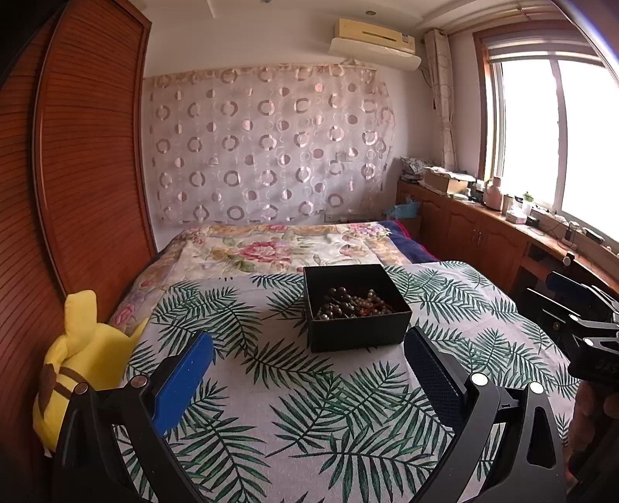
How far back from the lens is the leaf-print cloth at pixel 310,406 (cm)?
22.0 centimeters.
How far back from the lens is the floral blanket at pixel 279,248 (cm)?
127.1 centimeters.
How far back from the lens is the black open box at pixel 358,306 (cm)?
34.4 centimeters.
